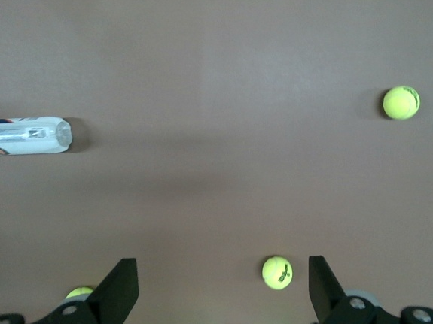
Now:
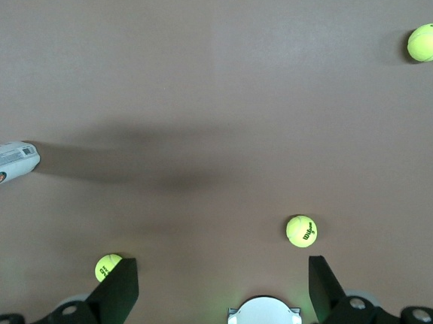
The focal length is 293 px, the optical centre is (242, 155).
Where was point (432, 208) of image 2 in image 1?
[403, 255]
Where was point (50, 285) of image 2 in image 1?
hidden
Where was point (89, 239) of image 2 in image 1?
[60, 270]
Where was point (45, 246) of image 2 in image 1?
[11, 276]
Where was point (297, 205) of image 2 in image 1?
[274, 245]
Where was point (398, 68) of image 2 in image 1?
[375, 122]
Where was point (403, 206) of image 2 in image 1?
[375, 251]
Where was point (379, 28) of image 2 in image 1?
[358, 86]
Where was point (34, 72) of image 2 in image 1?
[22, 100]
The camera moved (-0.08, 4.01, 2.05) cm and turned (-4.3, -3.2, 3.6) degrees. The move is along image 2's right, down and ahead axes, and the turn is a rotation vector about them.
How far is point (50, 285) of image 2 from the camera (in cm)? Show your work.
In image 1: hidden, so can't triangulate
Depth by eye ≈ 75.5 cm
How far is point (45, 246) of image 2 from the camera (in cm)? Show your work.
In image 1: (11, 276)
Lens distortion: small
Without the rotation = (11, 276) rotated by (4.3, 3.2, -3.6) degrees = (49, 259)
Parallax in y = 259 - 246 = 13 px
Pixels from centre = 259 - 155 = 104 px
Depth = (focal length × move down - pixels from centre × move ahead) / parallax = (293 × 4.01 - 104 × 2.05) / 13 = (1174.93 - 213.2) / 13 = 961.73 / 13 = 74.0 cm
